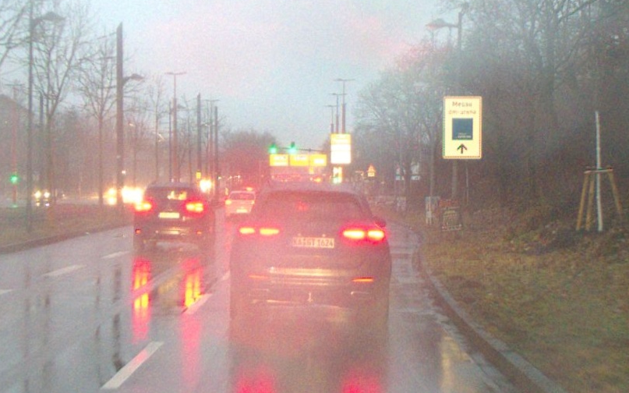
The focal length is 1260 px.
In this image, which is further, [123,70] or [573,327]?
[123,70]

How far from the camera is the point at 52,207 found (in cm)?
4126

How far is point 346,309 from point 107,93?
1523 inches

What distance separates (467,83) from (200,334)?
23.7 m

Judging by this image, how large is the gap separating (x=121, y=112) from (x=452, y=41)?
63.5 feet

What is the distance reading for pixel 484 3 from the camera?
118ft

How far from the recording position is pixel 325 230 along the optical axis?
1368 cm

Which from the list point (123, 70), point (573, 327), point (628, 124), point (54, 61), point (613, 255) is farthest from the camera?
point (123, 70)

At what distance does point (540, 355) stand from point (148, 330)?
4.51 m

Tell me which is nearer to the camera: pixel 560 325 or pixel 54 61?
pixel 560 325

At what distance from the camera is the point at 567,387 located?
9299 mm

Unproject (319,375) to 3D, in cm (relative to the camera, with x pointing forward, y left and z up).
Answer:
(1362, -6, -185)

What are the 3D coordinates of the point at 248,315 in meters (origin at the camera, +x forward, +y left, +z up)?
(13.55, 0.71, -1.22)

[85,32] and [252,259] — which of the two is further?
[85,32]

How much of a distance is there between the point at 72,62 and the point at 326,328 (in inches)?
1138

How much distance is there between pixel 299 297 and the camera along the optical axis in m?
13.6

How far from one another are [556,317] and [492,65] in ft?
73.6

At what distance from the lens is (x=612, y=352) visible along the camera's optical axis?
36.5ft

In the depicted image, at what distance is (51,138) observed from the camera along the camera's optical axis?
4120 cm

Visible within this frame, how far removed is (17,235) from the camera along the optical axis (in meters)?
34.3

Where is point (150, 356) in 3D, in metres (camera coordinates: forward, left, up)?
(11.64, 1.52, -1.41)

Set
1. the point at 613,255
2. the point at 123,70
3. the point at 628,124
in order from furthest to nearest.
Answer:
1. the point at 123,70
2. the point at 628,124
3. the point at 613,255

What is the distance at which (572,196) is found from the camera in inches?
1223
